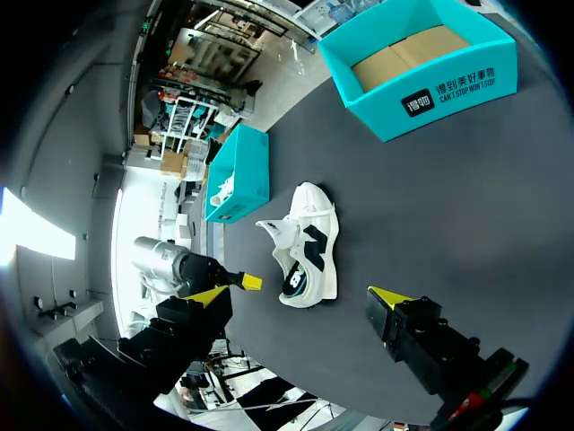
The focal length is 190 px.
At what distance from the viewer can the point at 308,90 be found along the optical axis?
1.811 m

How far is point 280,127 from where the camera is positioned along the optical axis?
652mm

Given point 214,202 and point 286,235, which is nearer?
point 286,235

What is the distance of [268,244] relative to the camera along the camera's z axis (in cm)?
63.0

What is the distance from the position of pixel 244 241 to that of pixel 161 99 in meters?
3.226

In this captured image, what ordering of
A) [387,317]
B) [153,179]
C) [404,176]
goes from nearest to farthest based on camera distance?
1. [387,317]
2. [404,176]
3. [153,179]

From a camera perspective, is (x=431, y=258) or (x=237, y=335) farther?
(x=237, y=335)

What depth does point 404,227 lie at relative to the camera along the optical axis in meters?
0.307

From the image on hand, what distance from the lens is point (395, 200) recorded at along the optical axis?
0.324 meters

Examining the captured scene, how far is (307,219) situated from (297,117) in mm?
398

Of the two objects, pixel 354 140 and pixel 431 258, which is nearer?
pixel 431 258

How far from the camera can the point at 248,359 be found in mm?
1638

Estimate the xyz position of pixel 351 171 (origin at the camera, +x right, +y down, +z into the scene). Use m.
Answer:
(0.117, -0.111, 0.407)

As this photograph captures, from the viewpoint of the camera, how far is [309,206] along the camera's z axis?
41.1 centimetres

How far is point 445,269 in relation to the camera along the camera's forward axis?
238 mm

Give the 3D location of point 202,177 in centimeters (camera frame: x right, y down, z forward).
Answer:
(-155.1, -69.8, 266.7)

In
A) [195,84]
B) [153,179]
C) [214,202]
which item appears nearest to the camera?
[214,202]

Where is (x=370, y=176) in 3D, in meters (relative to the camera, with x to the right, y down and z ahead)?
(0.150, -0.094, 0.368)

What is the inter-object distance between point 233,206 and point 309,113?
16.46 inches

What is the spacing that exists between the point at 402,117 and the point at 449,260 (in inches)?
10.29

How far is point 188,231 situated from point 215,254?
119.5 centimetres

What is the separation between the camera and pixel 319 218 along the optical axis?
1.330 ft

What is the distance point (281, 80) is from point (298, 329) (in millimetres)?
3087
